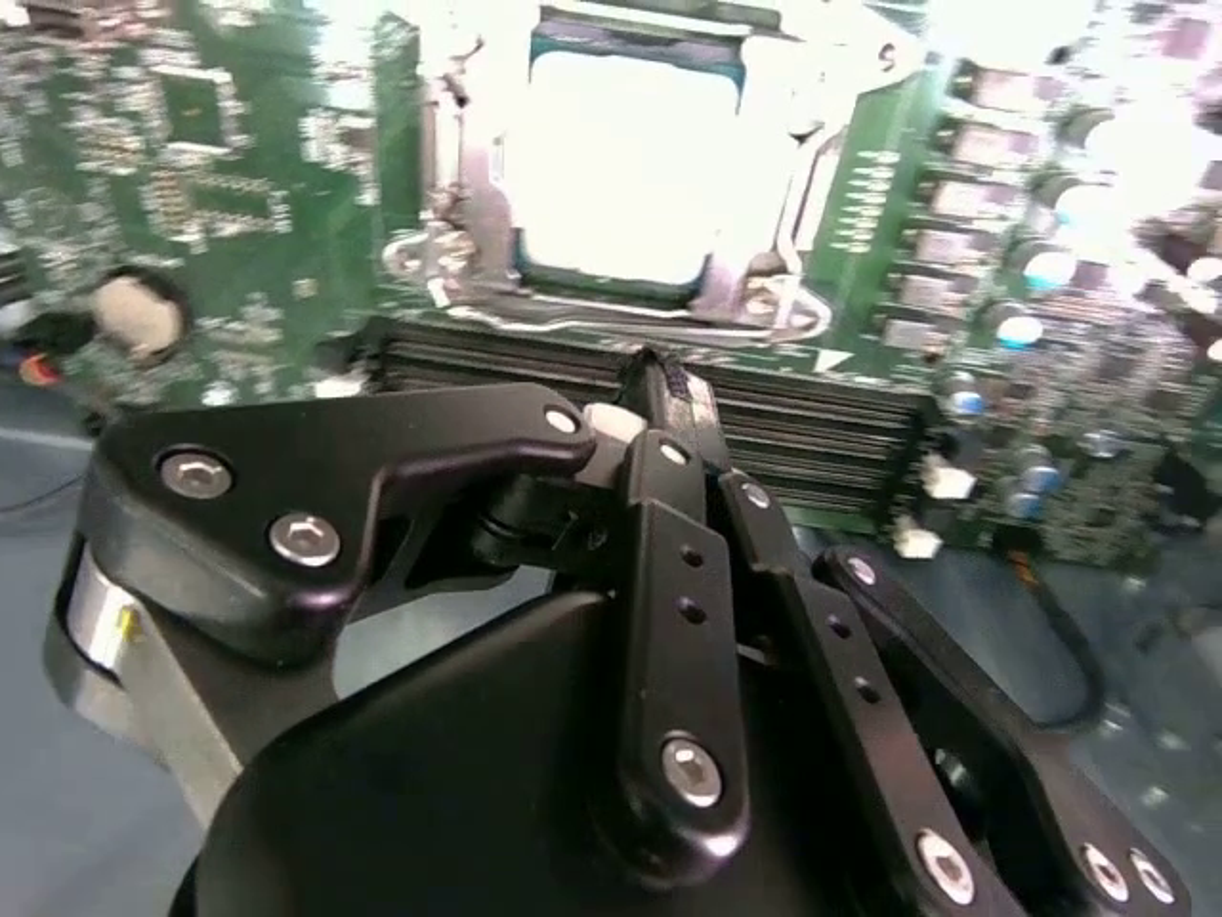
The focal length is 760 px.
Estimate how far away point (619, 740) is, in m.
0.065
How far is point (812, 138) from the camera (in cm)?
15.1
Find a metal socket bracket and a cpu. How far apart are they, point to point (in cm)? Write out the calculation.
Metal socket bracket: at (451, 249), depth ≈ 16.9 cm
Cpu: at (613, 163), depth ≈ 15.3 cm
Offset in the image plane ≈ 3.9 cm
Depth offset = 16.9 − 15.3 = 1.6 cm
Distance = √(offset in the image plane² + depth offset²) = √(3.9² + 1.6²) = 4.2 cm
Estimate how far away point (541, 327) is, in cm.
18.3
